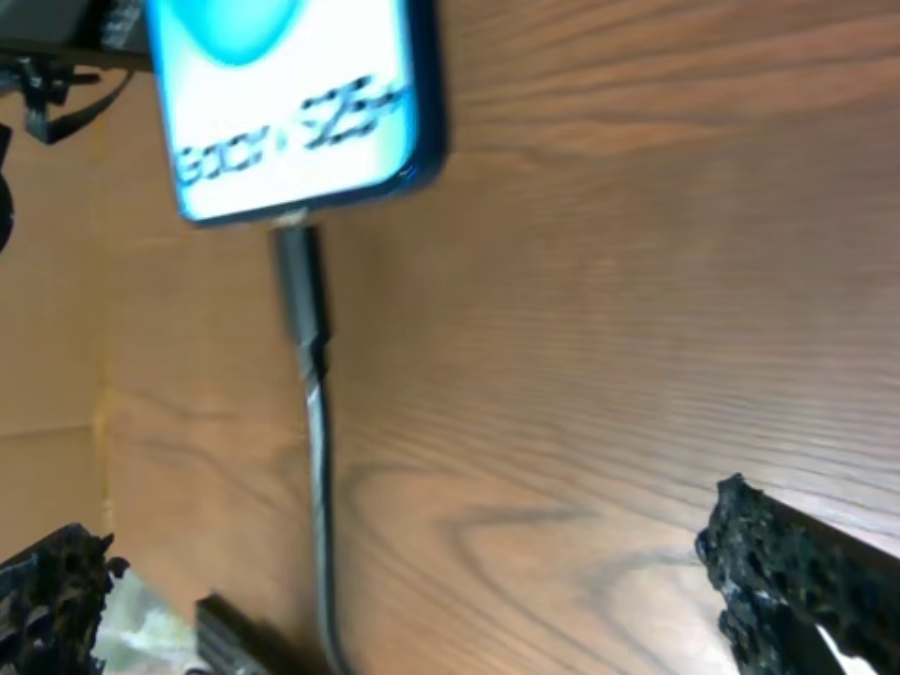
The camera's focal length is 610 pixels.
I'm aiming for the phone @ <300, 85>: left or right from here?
left
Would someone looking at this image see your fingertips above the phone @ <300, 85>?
no
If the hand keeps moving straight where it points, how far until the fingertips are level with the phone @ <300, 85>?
0.039 m
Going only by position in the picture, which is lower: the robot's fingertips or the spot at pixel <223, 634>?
the spot at pixel <223, 634>
